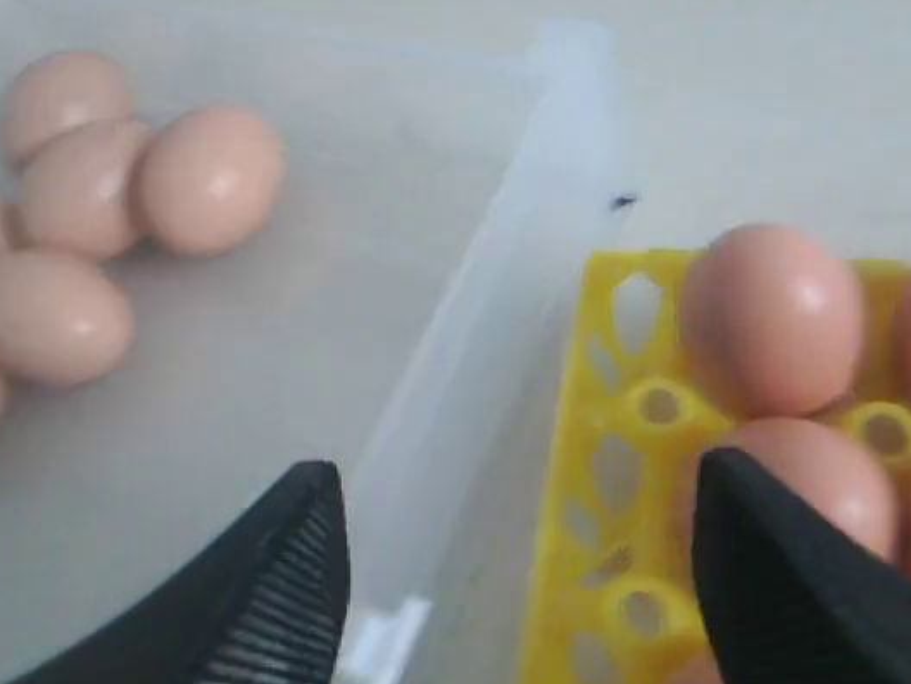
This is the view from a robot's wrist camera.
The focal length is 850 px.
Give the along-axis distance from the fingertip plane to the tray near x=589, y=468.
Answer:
2.9 in.
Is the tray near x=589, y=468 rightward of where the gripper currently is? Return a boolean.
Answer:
True
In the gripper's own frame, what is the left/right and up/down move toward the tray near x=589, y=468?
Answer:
0.7 in right / 1.5 in down.
